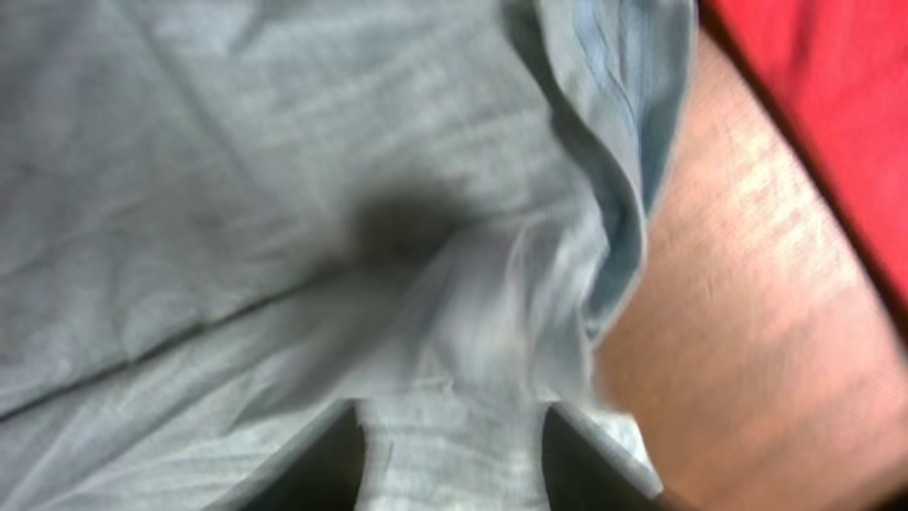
[request] Is the light garment near 329,185 on the gripper's right or left side?
[reply] Left
[request] How much approach distance remains between the fingertips and the light garment near 329,185?
[reply] 94mm
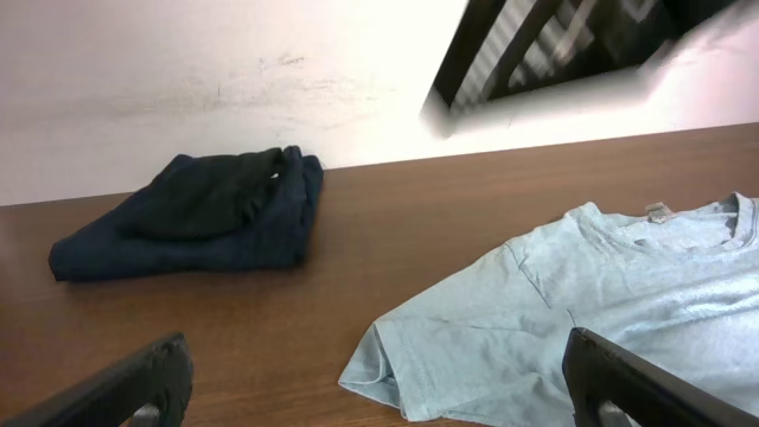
[request] Is the teal fabric near 638,279 on the gripper's right or left side?
[reply] Right
[request] How much approach distance remains between the fingertips and the teal fabric near 638,279?
[reply] 220mm
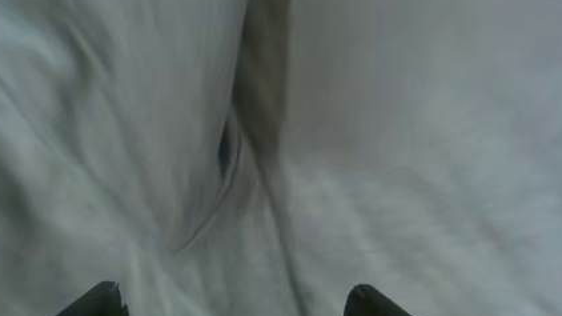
[request] Is the light garment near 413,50 on the gripper's right or left side?
[reply] Right
[request] How much approach distance remains between the fingertips and the light garment?
[reply] 102mm
